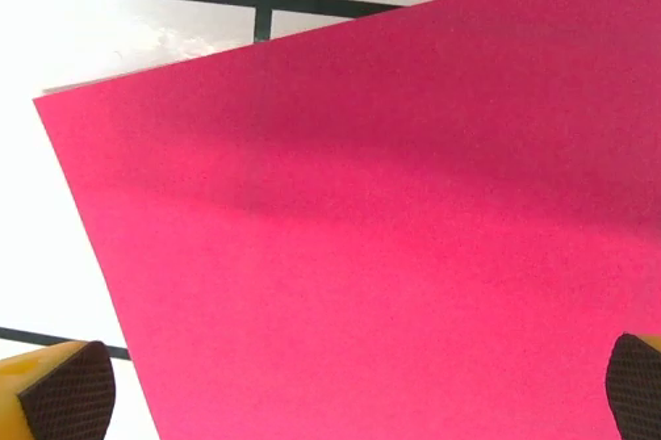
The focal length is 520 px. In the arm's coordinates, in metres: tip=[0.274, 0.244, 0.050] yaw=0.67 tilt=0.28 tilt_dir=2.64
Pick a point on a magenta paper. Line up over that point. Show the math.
Magenta paper: at (454, 247)
Spot straight below the gripper: (375, 273)
Gap right in the image: about 0.020 m
Gap up in the image: about 0.007 m
Image right, in the arm's axes = (cos(yaw), sin(yaw)) = (cos(0.67), sin(0.67)) = (0.784, 0.621)
Image up, in the arm's axes = (-sin(yaw), cos(yaw)) = (-0.621, 0.784)
Move = gap right * image right + gap up * image up = 0.020 * (0.784, 0.621) + 0.007 * (-0.621, 0.784) = (0.011, 0.018) m
Goal = tip + move = (0.274, 0.244) + (0.011, 0.018) = (0.285, 0.262) m
Length of the move = sqrt(0.011^2 + 0.018^2) = 0.021 m
Lined up before moving (within 0.02 m)? 0.021 >= 0.02, so no
